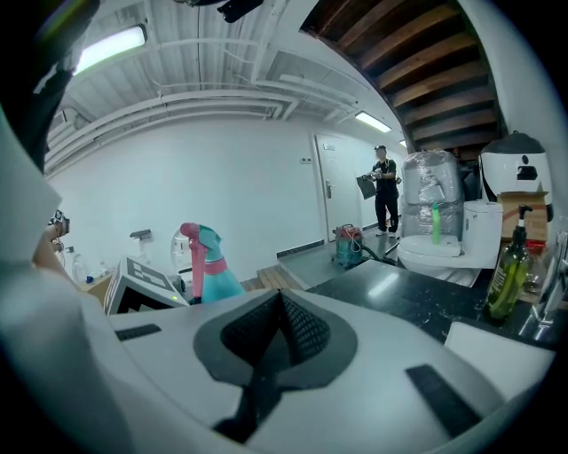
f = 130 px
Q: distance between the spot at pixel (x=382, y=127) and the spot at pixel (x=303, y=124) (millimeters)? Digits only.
1733
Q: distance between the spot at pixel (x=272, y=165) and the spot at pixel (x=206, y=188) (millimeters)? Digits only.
982
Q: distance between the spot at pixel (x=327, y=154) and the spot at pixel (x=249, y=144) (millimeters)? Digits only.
1405
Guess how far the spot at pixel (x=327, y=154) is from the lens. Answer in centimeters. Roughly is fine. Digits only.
225
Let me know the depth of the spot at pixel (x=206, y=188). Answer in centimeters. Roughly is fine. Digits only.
160
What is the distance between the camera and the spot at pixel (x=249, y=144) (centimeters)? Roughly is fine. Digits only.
175
